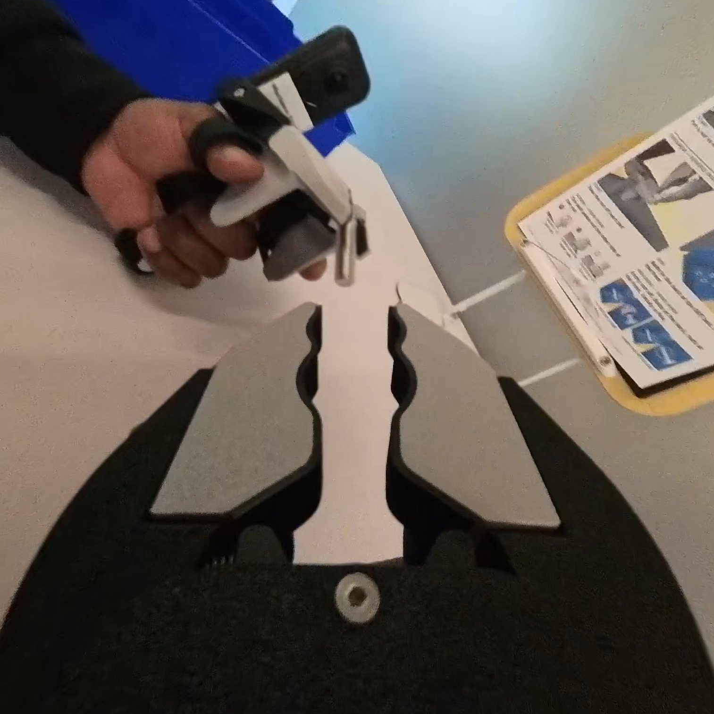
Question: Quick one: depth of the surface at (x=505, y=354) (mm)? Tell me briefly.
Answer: Depth: 614 millimeters.

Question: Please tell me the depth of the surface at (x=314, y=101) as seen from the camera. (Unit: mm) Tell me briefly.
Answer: That's 246 millimeters.

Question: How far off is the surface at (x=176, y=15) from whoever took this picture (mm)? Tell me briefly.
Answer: The depth is 268 millimeters.

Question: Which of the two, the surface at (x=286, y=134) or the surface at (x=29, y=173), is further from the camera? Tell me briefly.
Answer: the surface at (x=29, y=173)

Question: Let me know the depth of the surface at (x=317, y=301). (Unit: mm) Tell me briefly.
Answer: Estimated at 381 millimeters.

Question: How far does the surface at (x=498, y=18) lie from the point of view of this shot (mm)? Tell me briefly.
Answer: The camera is 643 millimeters from the surface at (x=498, y=18).

